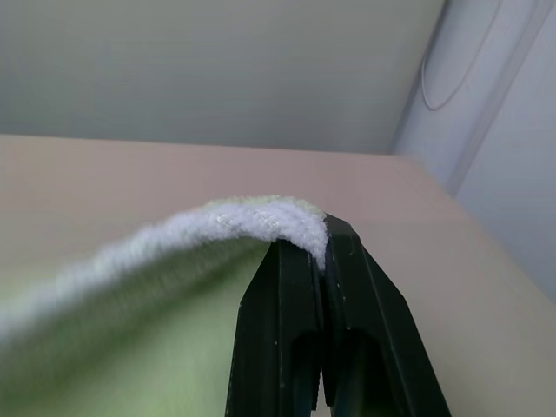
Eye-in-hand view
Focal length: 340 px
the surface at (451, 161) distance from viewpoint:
28.8 inches
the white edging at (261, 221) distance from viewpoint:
3.2 inches
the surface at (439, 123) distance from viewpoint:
29.4 inches
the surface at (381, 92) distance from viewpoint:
32.3 inches
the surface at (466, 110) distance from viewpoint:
26.8 inches
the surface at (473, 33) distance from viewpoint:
25.5 inches
